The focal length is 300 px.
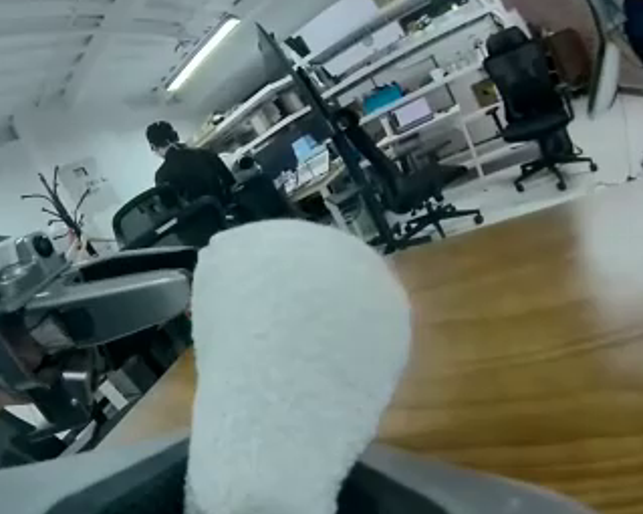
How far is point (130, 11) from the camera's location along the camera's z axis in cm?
173.6

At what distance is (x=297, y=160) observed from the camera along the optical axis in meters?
3.042

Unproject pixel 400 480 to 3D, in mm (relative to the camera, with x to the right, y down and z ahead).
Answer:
(23, 57, 68)

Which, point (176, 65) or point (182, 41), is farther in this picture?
point (176, 65)

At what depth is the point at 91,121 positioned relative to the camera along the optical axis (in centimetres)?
258.8

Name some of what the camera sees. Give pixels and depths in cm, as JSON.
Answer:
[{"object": "rolled white cloth", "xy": [287, 347], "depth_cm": 6.4}]

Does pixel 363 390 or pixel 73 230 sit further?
pixel 73 230

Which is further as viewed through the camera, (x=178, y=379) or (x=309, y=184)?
(x=309, y=184)

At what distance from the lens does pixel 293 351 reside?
6.4 centimetres

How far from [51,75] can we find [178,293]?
3420 millimetres

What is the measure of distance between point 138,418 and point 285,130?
134.12 inches

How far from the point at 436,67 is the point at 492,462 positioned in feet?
15.456

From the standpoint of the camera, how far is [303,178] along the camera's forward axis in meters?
2.859

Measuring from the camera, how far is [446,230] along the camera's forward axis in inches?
89.44

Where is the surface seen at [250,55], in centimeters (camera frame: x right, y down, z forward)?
(-82.1, -268.6, 356.6)

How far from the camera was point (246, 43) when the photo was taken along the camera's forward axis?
339.0cm

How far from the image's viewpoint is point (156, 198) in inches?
38.72
